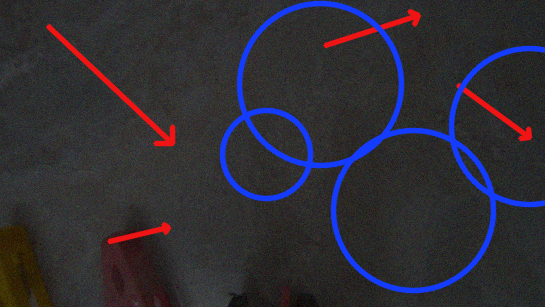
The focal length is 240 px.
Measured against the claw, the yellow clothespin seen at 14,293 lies left.
